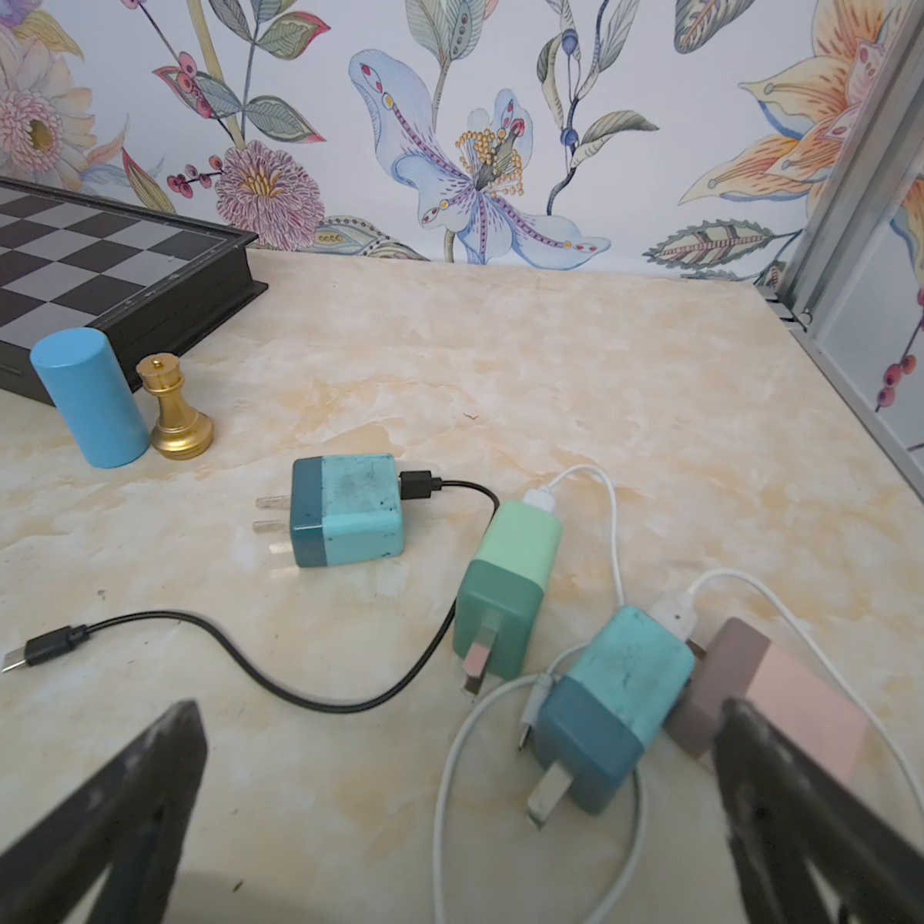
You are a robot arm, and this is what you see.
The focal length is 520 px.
the teal adapter at (605, 710) distance along gripper axis: 0.035 m.
the teal adapter at (605, 710) lateral offset: 0.040 m to the right.
